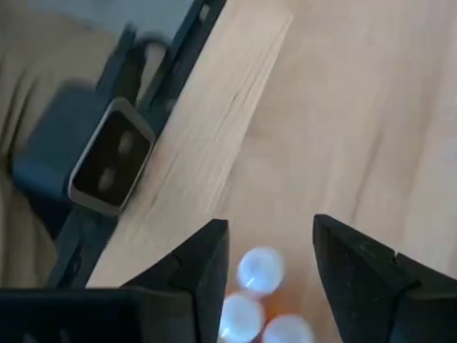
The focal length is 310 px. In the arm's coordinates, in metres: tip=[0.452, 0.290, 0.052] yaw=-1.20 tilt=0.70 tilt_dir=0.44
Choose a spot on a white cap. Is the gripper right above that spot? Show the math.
White cap: pixel (261, 272)
Spot straight below the gripper: (268, 240)
Gap right in the picture: about -0.004 m
Gap up in the picture: about -0.017 m
Picture right, in the arm's axes = (cos(yaw), sin(yaw)) = (cos(-1.20), sin(-1.20)) = (0.362, -0.932)
Picture up, in the arm's axes = (-sin(yaw), cos(yaw)) = (0.932, 0.362)
Move = gap right * picture right + gap up * picture up = -0.004 * (0.362, -0.932) + (-0.017) * (0.932, 0.362) = (-0.017, -0.002) m
New position = tip + move = (0.452, 0.290) + (-0.017, -0.002) = (0.435, 0.288) m
Length of the move = sqrt((-0.017)^2 + (-0.002)^2) = 0.017 m
Lined up (within 0.02 m)? 0.017 < 0.02, so yes
